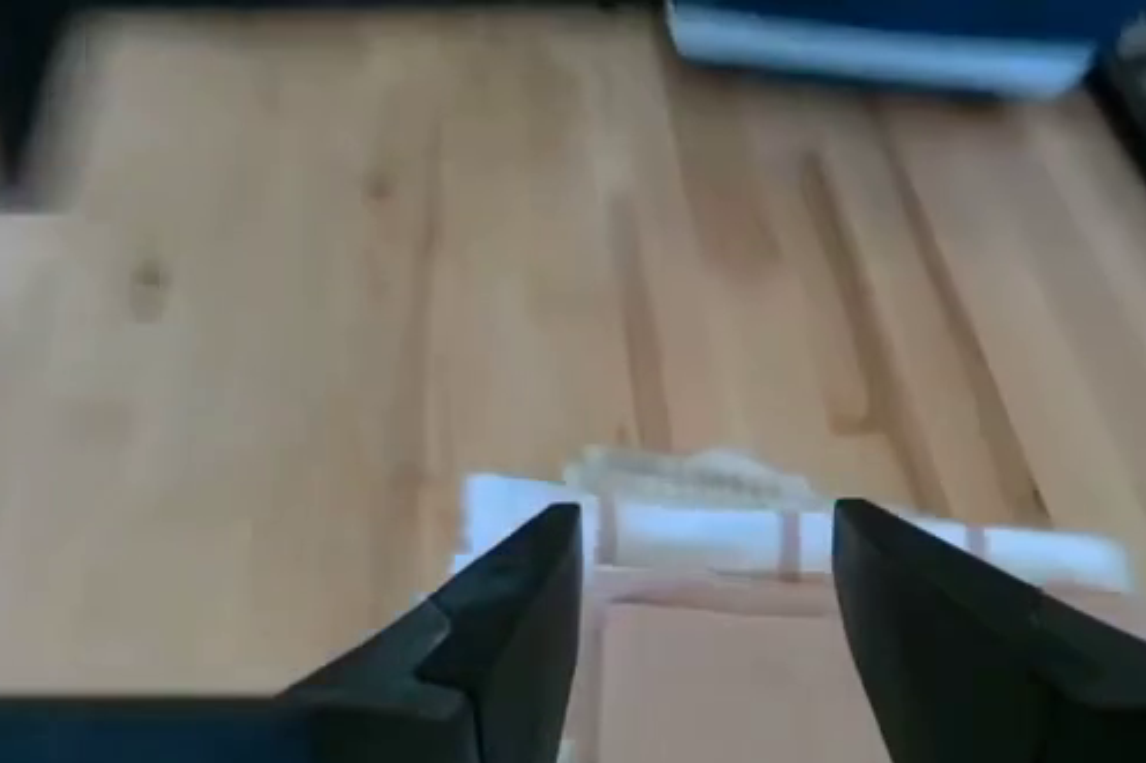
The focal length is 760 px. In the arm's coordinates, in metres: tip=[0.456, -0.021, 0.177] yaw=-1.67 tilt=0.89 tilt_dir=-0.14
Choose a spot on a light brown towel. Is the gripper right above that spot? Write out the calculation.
Light brown towel: at (745, 697)
Where the gripper would land: (650, 708)
Error right in the image ≈ 0.029 m
Error up in the image ≈ 0.003 m
Image right, in the arm's axes = (cos(yaw), sin(yaw)) = (cos(-1.67), sin(-1.67)) = (-0.099, -0.995)
Image up, in the arm's axes = (-sin(yaw), cos(yaw)) = (0.995, -0.099)
Move = error right × image right + error up × image up = 0.029 × (-0.099, -0.995) + 0.003 × (0.995, -0.099) = (0.000, -0.029) m
New position = tip + move = (0.456, -0.021) + (0.000, -0.029) = (0.456, -0.050) m
Length of the move = √(0.000² + (-0.029)²) = 0.029 m
Lined up (within 0.02 m)? 0.029 ≥ 0.02, so no
